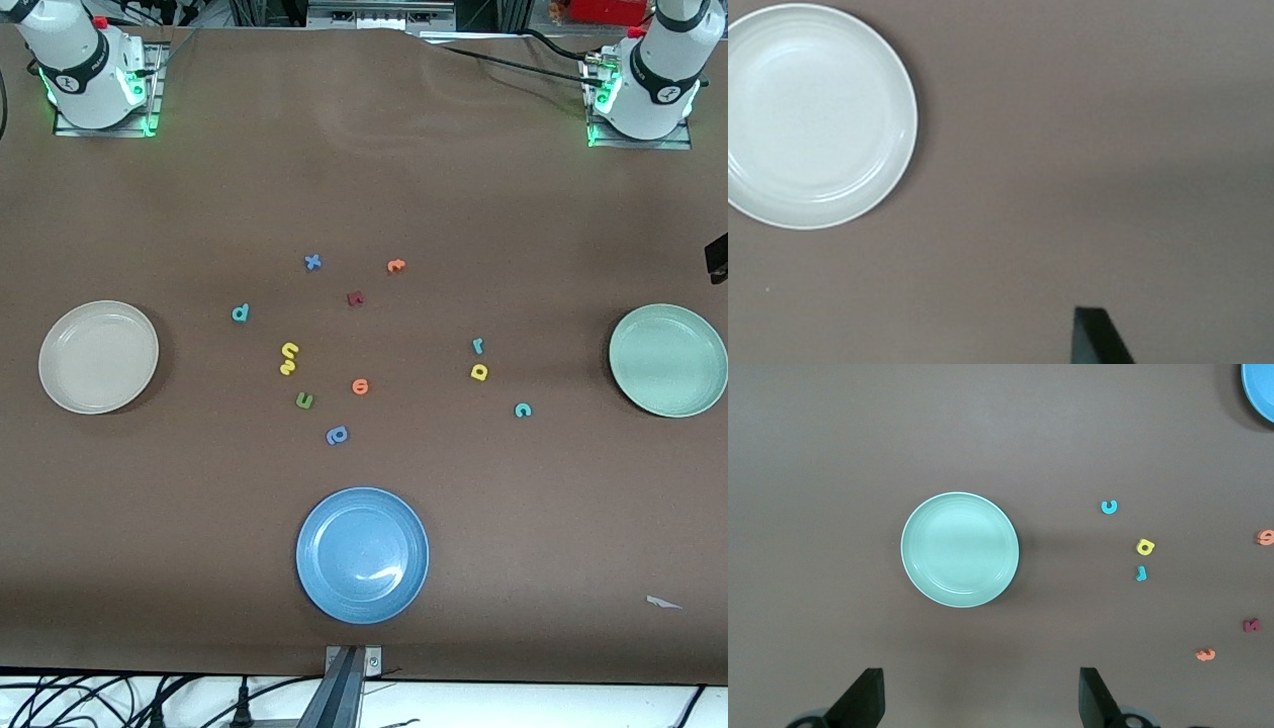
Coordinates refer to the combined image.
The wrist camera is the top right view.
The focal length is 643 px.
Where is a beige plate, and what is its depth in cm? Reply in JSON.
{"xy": [803, 118], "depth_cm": 56.8}
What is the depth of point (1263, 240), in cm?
59.3
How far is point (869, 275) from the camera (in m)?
0.60
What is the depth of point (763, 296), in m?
0.60
